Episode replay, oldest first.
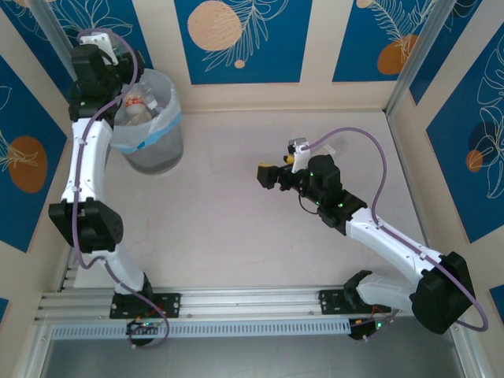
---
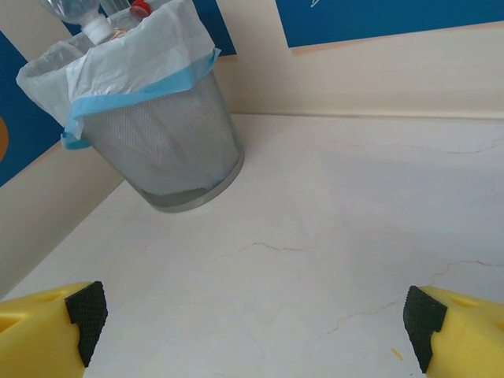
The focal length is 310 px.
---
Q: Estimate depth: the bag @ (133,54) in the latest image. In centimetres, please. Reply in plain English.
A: It's about 35.0 centimeters away.
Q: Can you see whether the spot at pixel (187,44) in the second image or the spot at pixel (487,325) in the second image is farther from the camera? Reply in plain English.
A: The spot at pixel (187,44) in the second image, I'd say.
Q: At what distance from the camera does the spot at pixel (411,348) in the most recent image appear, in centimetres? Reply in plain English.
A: It's 28.2 centimeters away.
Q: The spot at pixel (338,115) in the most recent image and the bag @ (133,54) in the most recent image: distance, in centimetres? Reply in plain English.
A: Close to 38.9 centimeters.
